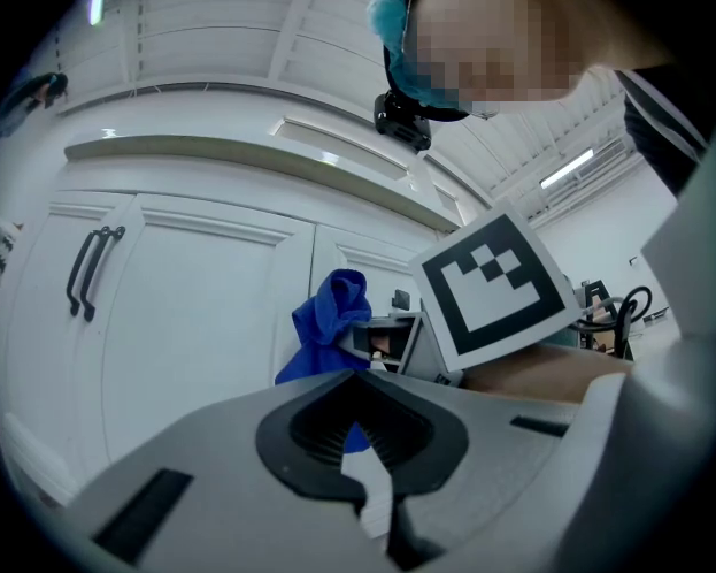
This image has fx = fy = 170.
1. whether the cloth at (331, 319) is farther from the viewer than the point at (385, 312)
No.
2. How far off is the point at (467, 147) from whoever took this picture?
194.4 centimeters.
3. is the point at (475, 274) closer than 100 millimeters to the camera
Yes.
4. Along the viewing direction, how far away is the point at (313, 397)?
7.1 centimeters.
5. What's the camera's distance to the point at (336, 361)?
14.9 centimeters.
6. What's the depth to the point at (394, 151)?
182.7 centimeters.
